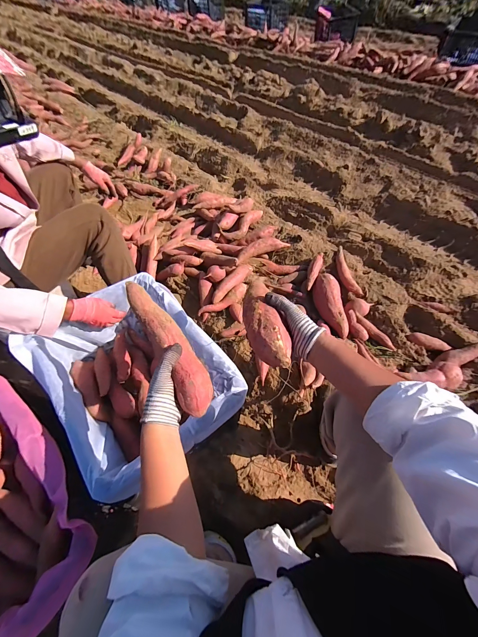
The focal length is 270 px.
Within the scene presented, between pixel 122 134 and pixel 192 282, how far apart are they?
1.661 metres

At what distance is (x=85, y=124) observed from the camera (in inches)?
86.59

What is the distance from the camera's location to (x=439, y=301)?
3.511 ft

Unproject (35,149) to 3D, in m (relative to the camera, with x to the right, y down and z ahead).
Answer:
(-0.701, -0.583, 0.921)

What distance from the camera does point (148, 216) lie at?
1.433 metres

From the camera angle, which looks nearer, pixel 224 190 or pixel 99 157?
pixel 224 190

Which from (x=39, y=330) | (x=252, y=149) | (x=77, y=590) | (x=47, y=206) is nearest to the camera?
(x=77, y=590)

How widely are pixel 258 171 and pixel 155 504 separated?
1.870m

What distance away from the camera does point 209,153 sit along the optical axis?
5.723 feet

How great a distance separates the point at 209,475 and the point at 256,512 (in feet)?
0.503

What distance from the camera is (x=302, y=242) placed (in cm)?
119.7

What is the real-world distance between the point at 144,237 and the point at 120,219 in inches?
9.38

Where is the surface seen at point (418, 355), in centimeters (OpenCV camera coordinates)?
(60.9, 12.6, 90.7)

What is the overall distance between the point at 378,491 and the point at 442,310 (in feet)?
3.003

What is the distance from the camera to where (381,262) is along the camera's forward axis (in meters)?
1.195

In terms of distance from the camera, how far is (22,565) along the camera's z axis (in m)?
0.561

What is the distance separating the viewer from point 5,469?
0.611 m

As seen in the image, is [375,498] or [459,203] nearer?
[375,498]

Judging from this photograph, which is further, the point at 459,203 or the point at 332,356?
the point at 459,203

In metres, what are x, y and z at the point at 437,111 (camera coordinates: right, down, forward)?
(1.451, -1.512, 1.957)

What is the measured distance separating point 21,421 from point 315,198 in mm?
1599

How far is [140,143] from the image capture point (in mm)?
1807

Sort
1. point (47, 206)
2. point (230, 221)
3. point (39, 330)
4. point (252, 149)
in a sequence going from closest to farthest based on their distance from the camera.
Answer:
point (39, 330) → point (47, 206) → point (230, 221) → point (252, 149)
